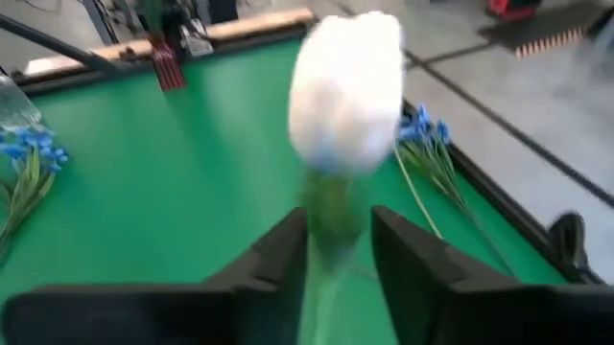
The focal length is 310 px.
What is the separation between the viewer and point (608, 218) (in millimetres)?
1360

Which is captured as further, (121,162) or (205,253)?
(121,162)

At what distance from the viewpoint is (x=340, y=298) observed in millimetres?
356

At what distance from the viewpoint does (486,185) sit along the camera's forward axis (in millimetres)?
441

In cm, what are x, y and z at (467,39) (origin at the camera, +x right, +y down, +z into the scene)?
(130.8, -105.8, 249.7)

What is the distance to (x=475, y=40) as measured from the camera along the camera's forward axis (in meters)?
2.48

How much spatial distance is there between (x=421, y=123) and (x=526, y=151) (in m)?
1.52

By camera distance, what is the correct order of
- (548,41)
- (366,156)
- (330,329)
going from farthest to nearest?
(548,41)
(330,329)
(366,156)

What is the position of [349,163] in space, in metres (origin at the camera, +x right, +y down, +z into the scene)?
(0.014, -0.002, 0.097)

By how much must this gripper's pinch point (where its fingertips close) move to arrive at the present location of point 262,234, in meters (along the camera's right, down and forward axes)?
(-0.069, 0.067, 0.308)

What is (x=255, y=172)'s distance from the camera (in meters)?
0.49

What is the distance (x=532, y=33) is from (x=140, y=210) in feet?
10.32

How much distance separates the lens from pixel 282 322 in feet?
0.20

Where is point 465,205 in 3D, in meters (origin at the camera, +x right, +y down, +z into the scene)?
(0.222, 0.049, 0.431)

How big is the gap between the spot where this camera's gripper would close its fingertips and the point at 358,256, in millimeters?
300

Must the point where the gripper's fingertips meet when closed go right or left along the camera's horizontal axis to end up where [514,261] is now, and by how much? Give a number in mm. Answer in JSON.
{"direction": "right", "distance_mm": 244}

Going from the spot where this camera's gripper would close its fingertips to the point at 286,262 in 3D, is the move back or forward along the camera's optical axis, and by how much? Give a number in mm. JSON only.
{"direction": "back", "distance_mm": 42}

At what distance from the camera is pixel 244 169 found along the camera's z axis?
49.9cm

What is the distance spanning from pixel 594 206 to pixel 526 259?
1.46 m

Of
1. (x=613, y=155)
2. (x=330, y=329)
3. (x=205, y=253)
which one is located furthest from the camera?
(x=613, y=155)

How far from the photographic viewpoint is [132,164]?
51.7cm

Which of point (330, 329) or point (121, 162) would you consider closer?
point (330, 329)

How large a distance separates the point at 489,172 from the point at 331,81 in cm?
174.0

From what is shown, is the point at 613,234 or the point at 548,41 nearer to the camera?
the point at 613,234

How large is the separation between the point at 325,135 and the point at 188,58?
744 millimetres

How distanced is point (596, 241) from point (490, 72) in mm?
1323

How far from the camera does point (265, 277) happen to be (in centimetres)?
6.1
